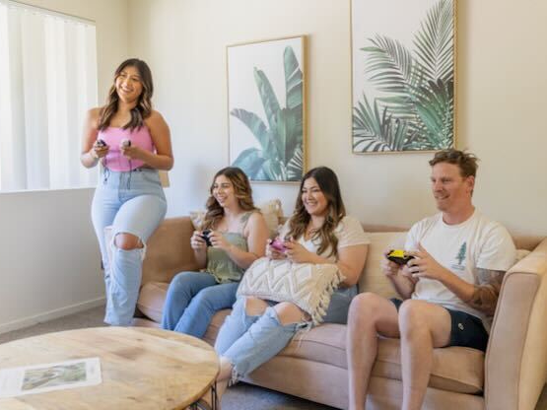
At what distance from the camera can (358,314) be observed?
1881 mm

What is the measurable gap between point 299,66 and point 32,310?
231cm

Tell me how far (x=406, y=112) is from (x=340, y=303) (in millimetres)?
1119

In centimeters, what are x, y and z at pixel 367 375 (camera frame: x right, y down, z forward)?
(34, 63, 188)

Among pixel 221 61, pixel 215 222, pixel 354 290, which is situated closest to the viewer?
pixel 354 290

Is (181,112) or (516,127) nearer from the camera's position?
(516,127)

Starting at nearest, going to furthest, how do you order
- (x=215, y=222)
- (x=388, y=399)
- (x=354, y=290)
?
(x=388, y=399), (x=354, y=290), (x=215, y=222)

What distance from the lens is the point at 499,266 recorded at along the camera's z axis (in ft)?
6.05

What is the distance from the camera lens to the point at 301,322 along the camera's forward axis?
6.97 feet

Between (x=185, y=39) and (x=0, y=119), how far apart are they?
4.26 ft

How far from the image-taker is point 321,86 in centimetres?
301

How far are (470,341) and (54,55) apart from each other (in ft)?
10.1

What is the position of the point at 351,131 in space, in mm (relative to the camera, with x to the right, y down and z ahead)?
(443, -418, 2911)

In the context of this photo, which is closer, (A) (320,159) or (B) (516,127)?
(B) (516,127)

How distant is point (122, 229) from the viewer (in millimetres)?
2539

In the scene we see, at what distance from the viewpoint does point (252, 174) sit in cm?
330

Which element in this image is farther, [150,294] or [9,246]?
[9,246]

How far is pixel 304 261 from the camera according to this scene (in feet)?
7.51

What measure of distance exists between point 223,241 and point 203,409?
0.99 meters

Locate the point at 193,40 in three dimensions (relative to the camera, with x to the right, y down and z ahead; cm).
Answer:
(-55, -113, 355)

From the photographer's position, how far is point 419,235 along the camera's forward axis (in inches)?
84.5

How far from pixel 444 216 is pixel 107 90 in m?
2.72

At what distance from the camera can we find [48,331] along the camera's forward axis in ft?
10.5
